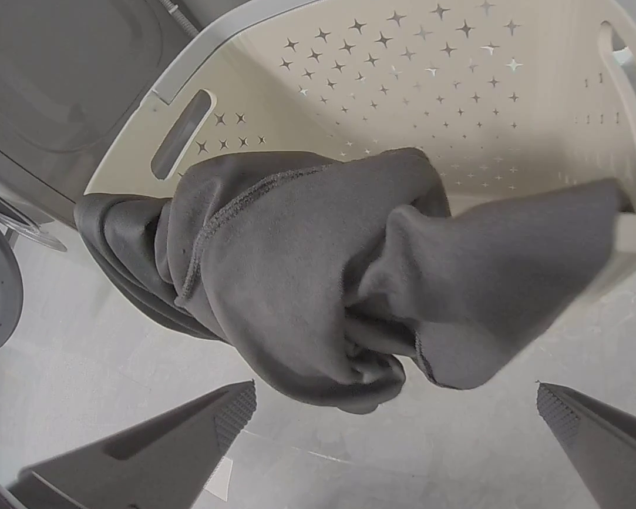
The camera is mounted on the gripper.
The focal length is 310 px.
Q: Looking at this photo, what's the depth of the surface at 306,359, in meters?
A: Roughly 0.137 meters
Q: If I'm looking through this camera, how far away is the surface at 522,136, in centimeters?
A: Roughly 27.3 centimeters
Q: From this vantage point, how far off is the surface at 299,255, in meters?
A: Roughly 0.108 meters
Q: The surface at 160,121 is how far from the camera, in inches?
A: Roughly 10.9 inches
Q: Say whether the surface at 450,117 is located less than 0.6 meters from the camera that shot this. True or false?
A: True
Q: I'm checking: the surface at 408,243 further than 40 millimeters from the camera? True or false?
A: True
